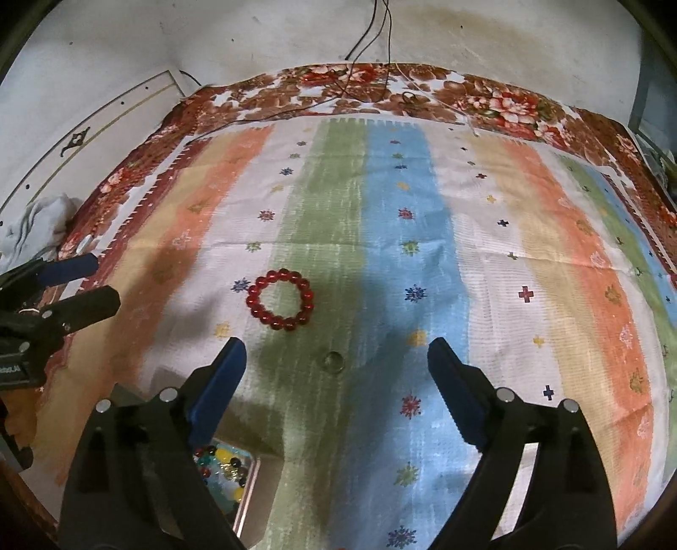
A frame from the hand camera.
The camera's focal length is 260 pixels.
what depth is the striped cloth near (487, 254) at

Seen from the camera, the striped cloth near (487, 254) lies at a depth of 27.9 cm.

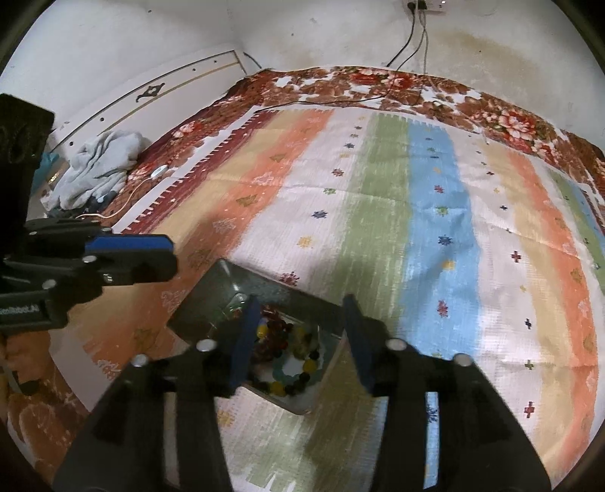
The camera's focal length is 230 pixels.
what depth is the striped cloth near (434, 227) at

Seen from the camera, the striped cloth near (434, 227) lies at a depth of 30.8 cm.

